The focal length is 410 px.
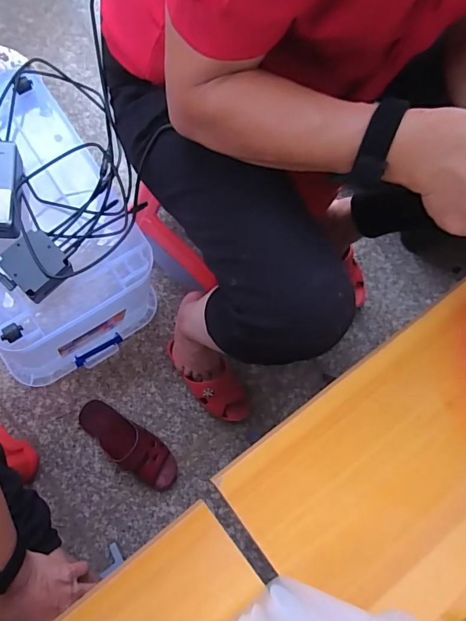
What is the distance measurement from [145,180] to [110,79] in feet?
0.409

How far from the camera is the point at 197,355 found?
781 millimetres

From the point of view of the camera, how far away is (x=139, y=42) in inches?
18.08

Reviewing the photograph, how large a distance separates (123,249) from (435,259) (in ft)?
2.574

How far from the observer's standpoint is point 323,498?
0.390 m

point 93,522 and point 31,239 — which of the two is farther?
point 93,522

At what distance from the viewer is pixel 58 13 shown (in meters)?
0.915

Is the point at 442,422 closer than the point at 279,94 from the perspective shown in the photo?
No

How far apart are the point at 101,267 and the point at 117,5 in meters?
0.313

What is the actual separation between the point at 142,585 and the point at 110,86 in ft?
1.809

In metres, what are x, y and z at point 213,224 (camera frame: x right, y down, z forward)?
(-0.028, -0.087, 0.452)

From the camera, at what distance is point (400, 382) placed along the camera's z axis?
441 millimetres

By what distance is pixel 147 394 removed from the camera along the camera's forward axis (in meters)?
0.831

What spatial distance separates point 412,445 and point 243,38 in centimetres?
38.4

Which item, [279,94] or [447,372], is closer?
[279,94]

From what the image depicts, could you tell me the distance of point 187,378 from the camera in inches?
32.25

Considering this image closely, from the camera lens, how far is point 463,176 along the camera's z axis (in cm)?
35.1

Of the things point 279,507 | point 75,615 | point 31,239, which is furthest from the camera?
point 31,239

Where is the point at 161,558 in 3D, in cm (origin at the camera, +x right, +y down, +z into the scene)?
(-6.3, 21.3, 32.8)

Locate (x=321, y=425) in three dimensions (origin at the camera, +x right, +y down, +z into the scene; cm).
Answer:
(7.6, 11.2, 40.3)

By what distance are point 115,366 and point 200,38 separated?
2.035ft

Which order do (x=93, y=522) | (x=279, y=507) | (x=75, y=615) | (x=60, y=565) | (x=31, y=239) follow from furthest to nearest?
(x=93, y=522)
(x=31, y=239)
(x=60, y=565)
(x=279, y=507)
(x=75, y=615)

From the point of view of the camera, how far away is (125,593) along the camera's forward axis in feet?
1.029
